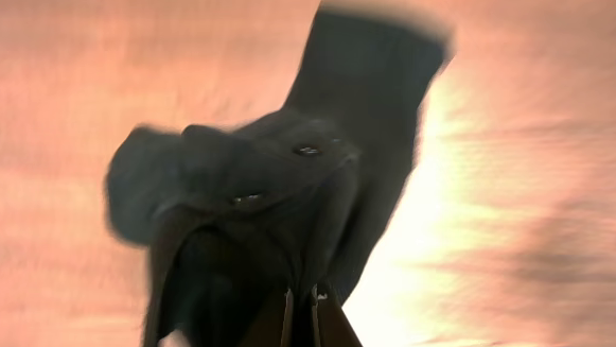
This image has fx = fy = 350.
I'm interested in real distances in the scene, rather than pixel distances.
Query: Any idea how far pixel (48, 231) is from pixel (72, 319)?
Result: Best guess: 0.113 m.
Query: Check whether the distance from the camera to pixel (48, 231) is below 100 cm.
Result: Yes
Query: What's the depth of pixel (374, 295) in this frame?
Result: Approximately 0.428 m.
